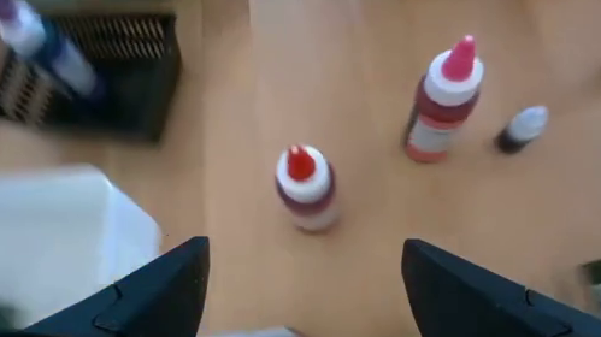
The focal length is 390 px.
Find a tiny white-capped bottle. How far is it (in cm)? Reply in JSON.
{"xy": [525, 128], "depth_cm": 25.1}
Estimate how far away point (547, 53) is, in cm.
30.2
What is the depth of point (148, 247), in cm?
29.2
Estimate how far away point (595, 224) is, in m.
0.258
